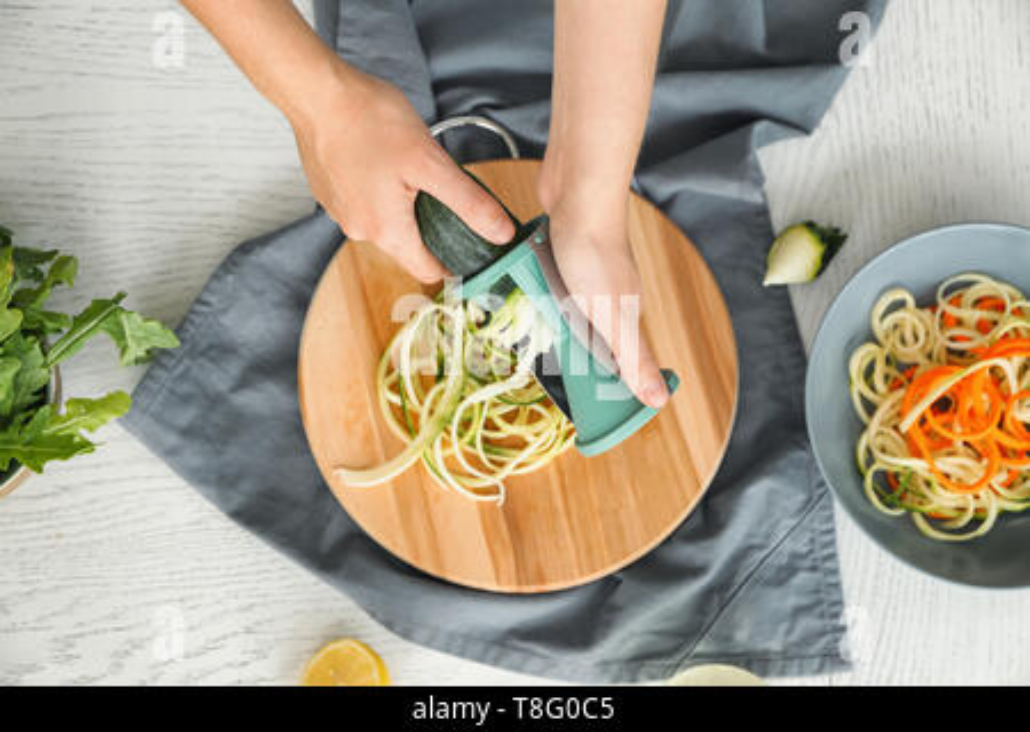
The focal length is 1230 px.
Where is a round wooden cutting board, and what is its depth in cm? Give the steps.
Pixel: (573, 486)
Edges: (307, 426), (729, 422)
Span in the image = √((729 − 307)² + (426 − 422)²) = 422 px
Actual span ≈ 29.9 cm
Distance = focal length × actual span / span in the image = 1230 × 29.9 / 422 = 87.1 cm
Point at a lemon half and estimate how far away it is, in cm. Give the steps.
Pixel: (346, 666)
Edges: (305, 669), (385, 664)
Span in the image = √((385 − 305)² + (669 − 664)²) = 80 px
Actual span ≈ 5.9 cm
Distance = focal length × actual span / span in the image = 1230 × 5.9 / 80 = 90.7 cm
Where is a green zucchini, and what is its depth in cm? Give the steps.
Pixel: (458, 236)
Edges: (415, 209), (495, 259)
Span in the image = √((495 − 415)² + (259 − 209)²) = 94 px
Actual span ≈ 6.0 cm
Distance = focal length × actual span / span in the image = 1230 × 6.0 / 94 = 78.5 cm
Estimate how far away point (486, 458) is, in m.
0.875
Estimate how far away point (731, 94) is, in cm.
90.4
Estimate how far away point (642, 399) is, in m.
0.810
